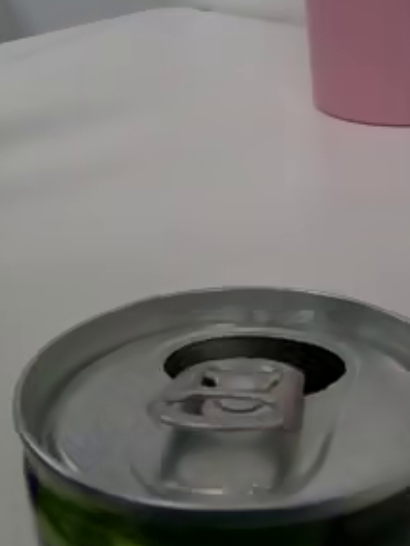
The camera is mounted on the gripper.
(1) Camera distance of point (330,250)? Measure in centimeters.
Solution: roughly 34.2cm
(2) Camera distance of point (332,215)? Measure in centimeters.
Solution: roughly 37.3cm
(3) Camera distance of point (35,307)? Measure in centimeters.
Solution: roughly 32.9cm
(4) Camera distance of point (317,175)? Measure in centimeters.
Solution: roughly 42.2cm
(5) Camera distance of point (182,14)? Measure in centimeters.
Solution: roughly 92.4cm
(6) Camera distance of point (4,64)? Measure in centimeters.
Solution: roughly 79.9cm
